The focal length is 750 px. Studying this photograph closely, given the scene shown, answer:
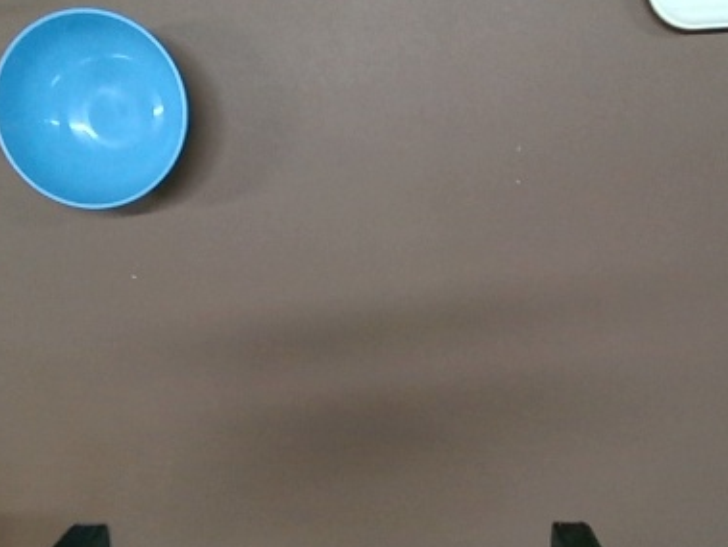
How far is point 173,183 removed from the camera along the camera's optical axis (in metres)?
0.568

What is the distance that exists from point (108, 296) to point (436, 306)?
10.08 inches

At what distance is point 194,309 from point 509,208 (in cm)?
25.5

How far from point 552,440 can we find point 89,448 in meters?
0.372

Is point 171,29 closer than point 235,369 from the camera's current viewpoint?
Yes

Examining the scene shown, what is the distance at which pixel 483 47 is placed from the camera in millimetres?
541

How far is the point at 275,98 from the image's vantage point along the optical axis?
0.553 m

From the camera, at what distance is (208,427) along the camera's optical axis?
600 millimetres

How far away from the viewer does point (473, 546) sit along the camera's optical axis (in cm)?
60.8

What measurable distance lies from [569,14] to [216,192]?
29.4cm

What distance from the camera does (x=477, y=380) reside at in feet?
1.917

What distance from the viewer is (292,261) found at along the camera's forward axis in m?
0.574

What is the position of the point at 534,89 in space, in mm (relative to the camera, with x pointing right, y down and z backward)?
(126, -136, -544)

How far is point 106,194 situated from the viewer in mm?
541

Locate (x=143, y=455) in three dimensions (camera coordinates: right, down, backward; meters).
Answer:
(-0.178, 0.147, -0.607)

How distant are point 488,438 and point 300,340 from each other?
168mm

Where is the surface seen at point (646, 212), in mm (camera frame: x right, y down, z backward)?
(214, -47, -556)

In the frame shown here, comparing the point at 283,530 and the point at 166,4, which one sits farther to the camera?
the point at 283,530

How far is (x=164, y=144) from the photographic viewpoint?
0.547m

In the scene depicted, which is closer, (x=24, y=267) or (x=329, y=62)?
(x=329, y=62)

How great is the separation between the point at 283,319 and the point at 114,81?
21.7cm
